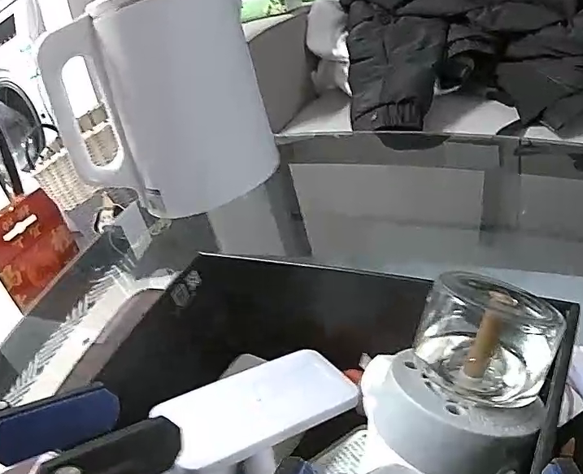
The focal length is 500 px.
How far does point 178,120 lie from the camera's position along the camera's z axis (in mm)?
421

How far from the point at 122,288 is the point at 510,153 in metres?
0.35

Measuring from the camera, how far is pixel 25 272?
51.66 inches

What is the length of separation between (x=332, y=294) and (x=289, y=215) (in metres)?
0.21

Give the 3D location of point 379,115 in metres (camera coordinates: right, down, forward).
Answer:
(0.116, -0.175, 0.691)

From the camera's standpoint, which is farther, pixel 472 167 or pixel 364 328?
pixel 472 167

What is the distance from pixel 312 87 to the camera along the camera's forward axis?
0.96 metres

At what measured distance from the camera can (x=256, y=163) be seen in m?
0.47

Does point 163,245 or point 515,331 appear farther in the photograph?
point 163,245

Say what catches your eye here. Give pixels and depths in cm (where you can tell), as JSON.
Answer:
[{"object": "flat white box", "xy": [267, 406], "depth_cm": 18.9}, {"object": "glass jar", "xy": [490, 344]}, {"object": "white kettle", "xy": [185, 92], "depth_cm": 41.0}, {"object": "open black box", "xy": [324, 279], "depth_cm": 20.4}]

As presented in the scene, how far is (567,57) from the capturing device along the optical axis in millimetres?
626

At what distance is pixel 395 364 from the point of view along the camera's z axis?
154 mm

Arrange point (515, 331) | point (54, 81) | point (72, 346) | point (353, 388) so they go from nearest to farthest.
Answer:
point (515, 331), point (353, 388), point (72, 346), point (54, 81)

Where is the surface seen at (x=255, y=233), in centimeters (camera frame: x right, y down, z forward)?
(-2.9, -0.3, 39.8)

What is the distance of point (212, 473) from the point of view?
6.42 inches

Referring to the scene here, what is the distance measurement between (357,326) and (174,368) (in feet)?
0.29

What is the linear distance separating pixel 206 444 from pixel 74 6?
1.35 metres

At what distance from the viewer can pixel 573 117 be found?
60.3cm
